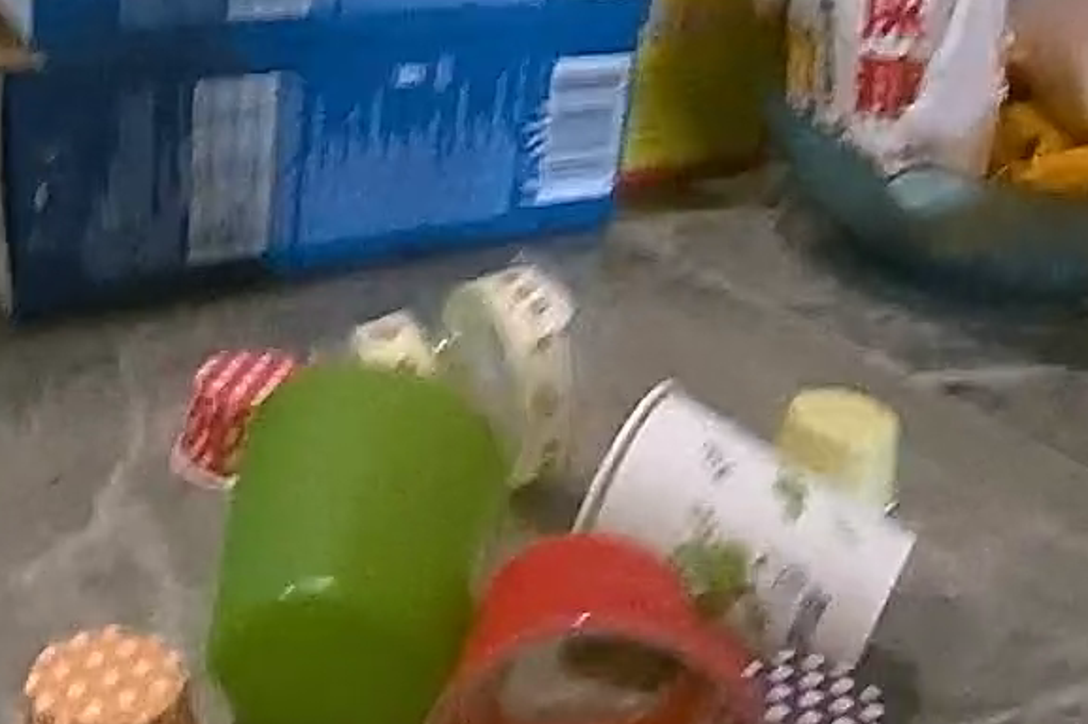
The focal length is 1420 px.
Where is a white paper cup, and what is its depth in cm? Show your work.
Location: (787, 559)
Endpoints: (608, 450), (880, 619)
Apparent size = √((880 − 608)² + (619 − 450)²) = 320 px
Real size ≈ 8.2 cm
Distance = focal length × real size ÷ apparent size = 1420 × 8.2 ÷ 320 = 36.4 cm
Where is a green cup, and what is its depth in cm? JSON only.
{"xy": [368, 498], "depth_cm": 32.9}
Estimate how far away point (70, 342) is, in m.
0.528
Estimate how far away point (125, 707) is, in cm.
30.5
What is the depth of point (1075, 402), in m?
0.565
